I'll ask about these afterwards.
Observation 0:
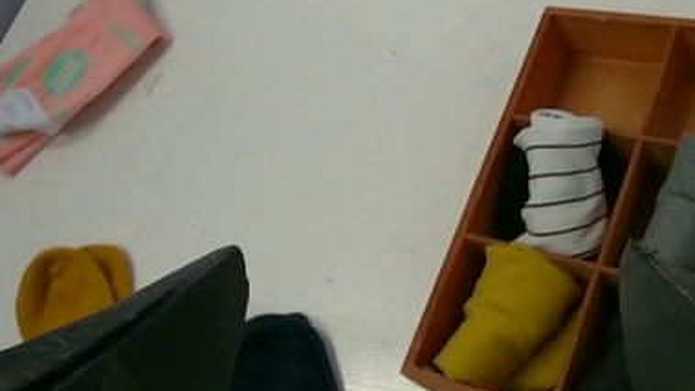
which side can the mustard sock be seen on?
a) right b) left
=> a
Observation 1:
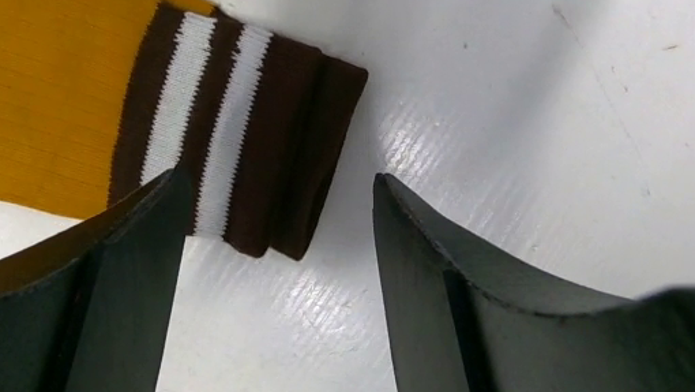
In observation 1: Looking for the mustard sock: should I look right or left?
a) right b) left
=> b
